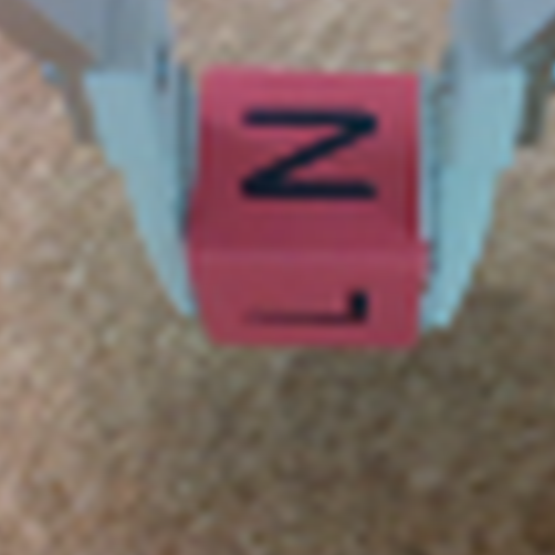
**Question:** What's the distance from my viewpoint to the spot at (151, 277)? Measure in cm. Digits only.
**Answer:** 22.3

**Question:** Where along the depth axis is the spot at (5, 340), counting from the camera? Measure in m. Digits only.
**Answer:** 0.221

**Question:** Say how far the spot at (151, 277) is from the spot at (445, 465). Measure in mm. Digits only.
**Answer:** 70

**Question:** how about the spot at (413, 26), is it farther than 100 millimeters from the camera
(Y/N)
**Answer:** Y

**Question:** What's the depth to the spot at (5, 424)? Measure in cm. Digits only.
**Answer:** 21.2

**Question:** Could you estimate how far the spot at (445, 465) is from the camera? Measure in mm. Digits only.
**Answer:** 196

